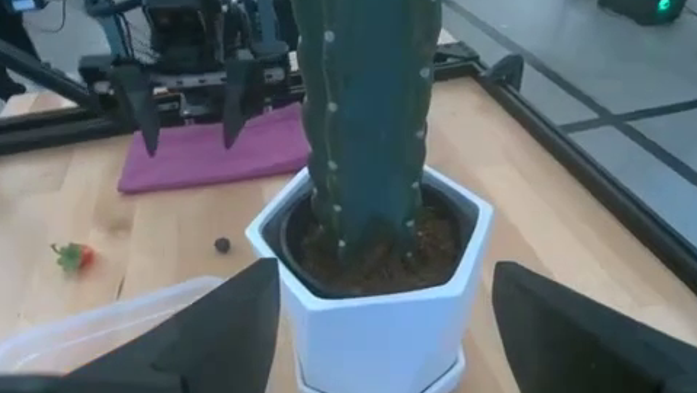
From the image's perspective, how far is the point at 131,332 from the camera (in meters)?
0.387

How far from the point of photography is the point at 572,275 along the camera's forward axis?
406mm

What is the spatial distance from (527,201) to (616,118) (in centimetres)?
197.9

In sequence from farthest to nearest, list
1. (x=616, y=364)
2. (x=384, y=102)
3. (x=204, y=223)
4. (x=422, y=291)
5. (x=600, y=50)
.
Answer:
(x=600, y=50) → (x=204, y=223) → (x=422, y=291) → (x=384, y=102) → (x=616, y=364)

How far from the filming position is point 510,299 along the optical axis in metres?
0.099

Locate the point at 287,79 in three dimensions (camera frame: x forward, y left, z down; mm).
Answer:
(455, 58, -111)

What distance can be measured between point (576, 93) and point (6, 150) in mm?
2390

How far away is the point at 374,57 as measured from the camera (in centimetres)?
18.8

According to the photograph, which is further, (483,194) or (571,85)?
(571,85)

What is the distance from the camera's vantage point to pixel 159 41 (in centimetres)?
41.8

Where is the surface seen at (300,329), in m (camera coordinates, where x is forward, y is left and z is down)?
(0.266, 0.027, 0.076)

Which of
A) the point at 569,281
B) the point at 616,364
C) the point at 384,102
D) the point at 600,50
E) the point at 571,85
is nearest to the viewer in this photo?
the point at 616,364

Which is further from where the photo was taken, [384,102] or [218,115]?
[218,115]

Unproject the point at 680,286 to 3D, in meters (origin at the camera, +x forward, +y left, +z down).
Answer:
(0.388, -0.276, 0.074)

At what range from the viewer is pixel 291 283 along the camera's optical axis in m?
0.247

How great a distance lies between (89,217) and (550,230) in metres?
0.477

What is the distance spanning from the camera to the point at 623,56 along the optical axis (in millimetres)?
2654

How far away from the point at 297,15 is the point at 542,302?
15.3 cm

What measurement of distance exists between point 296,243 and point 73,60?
2.806m

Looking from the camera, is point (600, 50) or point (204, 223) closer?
point (204, 223)

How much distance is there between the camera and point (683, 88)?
91.28 inches

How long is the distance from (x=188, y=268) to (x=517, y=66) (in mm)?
536

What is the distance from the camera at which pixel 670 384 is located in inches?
2.32
